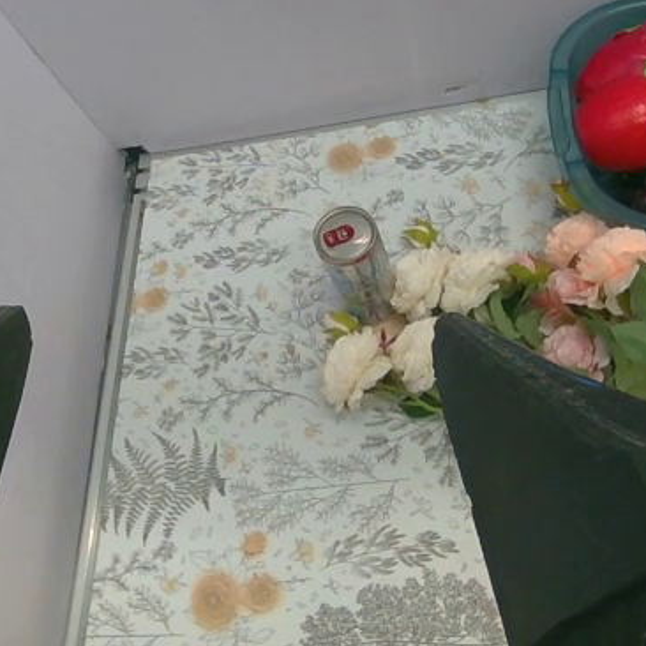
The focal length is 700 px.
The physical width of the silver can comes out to 49 mm.
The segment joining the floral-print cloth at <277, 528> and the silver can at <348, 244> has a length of 253 mm.
